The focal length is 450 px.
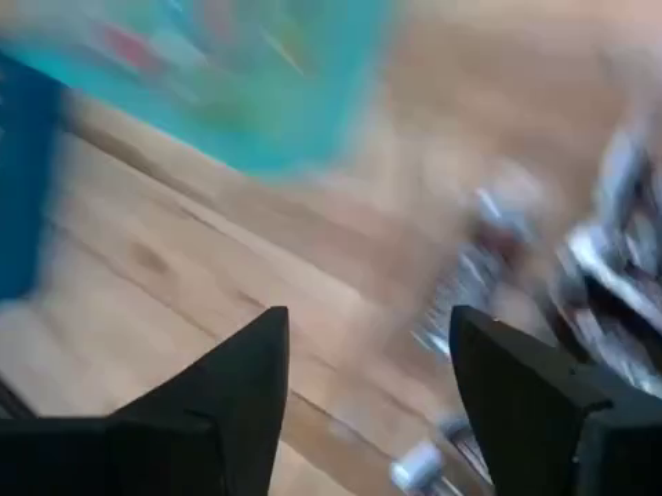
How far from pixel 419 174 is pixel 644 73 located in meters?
0.111

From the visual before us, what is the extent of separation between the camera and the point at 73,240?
424 millimetres

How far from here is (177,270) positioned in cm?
35.8

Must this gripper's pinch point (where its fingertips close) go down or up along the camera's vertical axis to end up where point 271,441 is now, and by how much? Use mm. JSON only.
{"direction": "down", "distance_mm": 19}

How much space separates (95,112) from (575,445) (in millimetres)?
431

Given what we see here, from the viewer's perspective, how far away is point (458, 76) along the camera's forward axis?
23.6cm

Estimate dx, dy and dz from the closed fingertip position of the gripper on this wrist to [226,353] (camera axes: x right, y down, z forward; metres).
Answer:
(-0.030, 0.000, -0.031)

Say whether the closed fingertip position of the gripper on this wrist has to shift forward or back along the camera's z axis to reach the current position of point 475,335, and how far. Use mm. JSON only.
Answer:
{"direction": "back", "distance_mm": 20}

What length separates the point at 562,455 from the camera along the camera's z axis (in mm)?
63

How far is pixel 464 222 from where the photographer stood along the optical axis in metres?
0.242

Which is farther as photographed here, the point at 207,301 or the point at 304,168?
the point at 207,301

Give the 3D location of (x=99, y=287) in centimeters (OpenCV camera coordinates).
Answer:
(-21.3, 3.6, 41.2)

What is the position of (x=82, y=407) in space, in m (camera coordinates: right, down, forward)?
(-0.252, 0.161, 0.450)

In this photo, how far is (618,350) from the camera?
20.4cm

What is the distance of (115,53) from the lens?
35.1cm

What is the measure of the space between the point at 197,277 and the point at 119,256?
0.096 m

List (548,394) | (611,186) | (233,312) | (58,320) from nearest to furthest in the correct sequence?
(548,394) < (611,186) < (233,312) < (58,320)

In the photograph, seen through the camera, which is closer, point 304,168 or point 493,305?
point 493,305

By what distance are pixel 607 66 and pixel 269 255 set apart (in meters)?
0.220

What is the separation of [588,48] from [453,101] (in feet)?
0.214

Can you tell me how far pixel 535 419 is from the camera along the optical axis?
0.069 metres

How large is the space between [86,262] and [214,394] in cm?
41.3

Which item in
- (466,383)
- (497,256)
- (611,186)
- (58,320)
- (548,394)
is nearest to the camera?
(548,394)

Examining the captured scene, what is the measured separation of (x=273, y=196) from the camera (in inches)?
11.96

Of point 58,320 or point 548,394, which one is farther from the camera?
point 58,320

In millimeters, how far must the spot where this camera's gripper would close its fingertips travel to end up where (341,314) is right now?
180

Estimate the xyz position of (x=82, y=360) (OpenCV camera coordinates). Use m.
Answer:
(-0.246, 0.111, 0.440)
